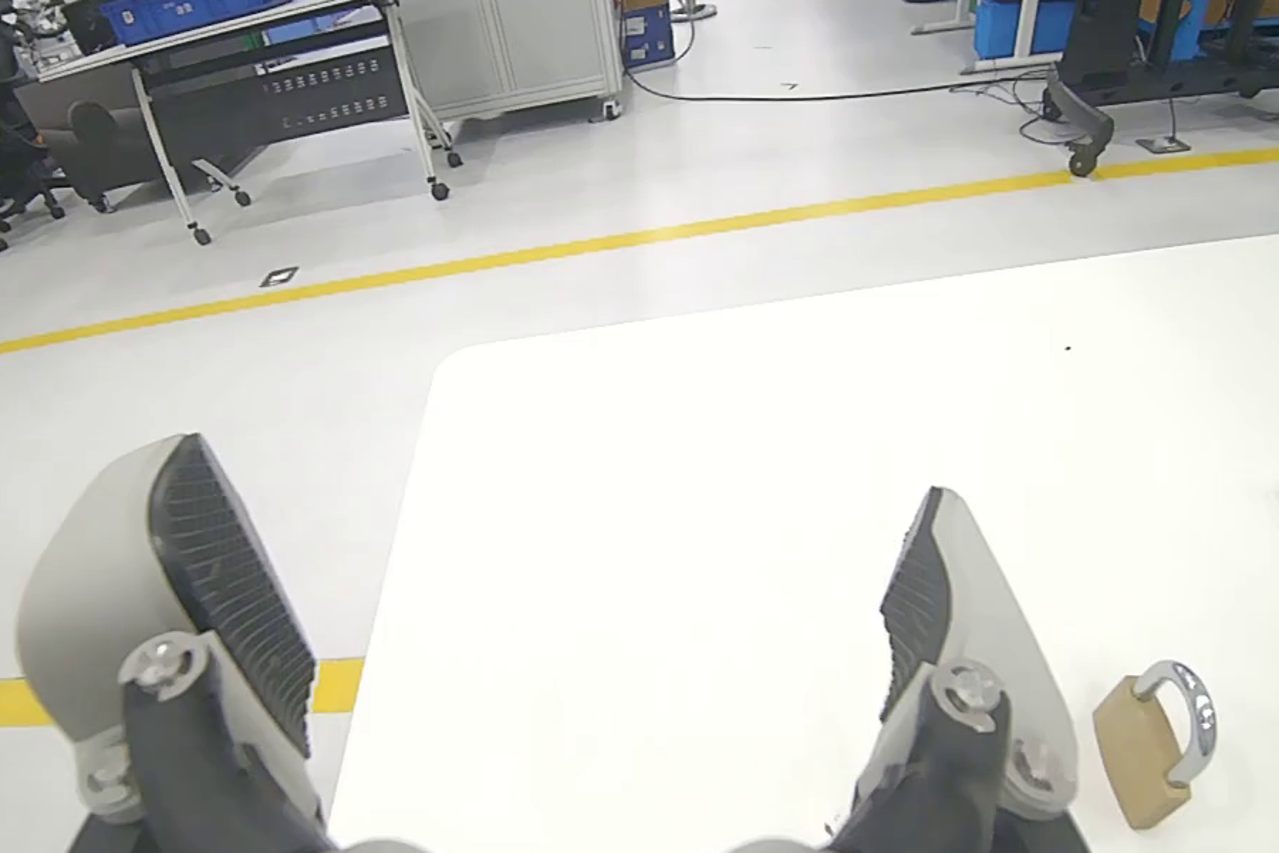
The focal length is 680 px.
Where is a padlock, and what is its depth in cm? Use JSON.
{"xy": [1148, 776], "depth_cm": 22.5}
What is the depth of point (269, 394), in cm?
188.2
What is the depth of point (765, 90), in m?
2.924
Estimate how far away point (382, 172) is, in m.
2.987
